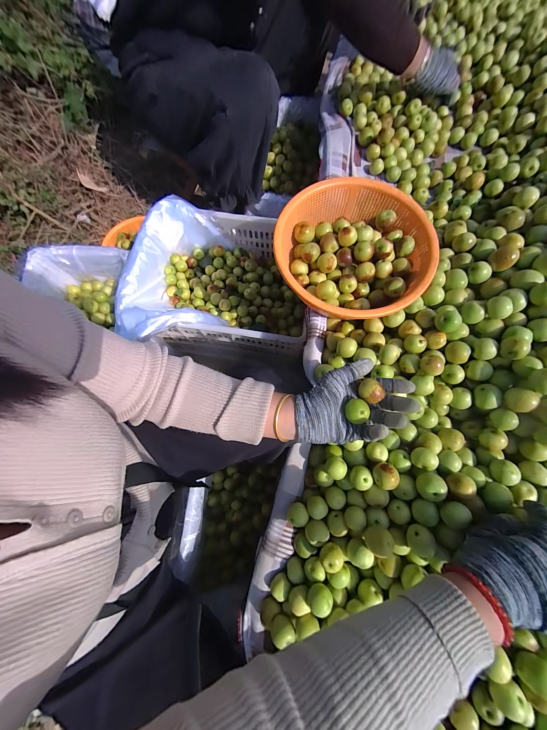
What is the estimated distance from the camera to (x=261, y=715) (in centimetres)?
16.0

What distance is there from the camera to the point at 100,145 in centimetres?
120.9

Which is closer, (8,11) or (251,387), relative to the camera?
(251,387)

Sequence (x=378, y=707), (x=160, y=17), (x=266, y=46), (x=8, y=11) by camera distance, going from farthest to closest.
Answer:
(x=8, y=11) → (x=266, y=46) → (x=160, y=17) → (x=378, y=707)

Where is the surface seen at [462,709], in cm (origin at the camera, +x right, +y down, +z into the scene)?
(23.1, 42.0, 30.8)

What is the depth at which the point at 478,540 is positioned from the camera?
28.1 cm

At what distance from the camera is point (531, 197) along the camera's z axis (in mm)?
462

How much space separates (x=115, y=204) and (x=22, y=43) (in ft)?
2.712

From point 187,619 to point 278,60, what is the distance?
1291 mm

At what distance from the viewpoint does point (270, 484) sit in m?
0.674

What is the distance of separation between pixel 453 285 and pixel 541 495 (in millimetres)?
318

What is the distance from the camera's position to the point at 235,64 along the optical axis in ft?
1.701

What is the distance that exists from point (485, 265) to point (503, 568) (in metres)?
0.405

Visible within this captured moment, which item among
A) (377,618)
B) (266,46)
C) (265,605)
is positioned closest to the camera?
(377,618)

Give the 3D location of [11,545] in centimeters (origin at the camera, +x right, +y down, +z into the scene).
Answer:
(-15.5, 10.7, 14.9)

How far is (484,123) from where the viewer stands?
587mm

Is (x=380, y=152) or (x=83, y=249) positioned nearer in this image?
(x=380, y=152)

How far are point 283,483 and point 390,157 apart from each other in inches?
29.16

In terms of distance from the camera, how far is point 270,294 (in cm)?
75.3

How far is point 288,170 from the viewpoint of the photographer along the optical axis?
78.6 centimetres

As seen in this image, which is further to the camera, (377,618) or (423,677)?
(377,618)

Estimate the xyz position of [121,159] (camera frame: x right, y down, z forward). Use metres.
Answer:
(-0.709, -0.960, 1.177)

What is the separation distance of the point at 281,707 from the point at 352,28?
114.2cm
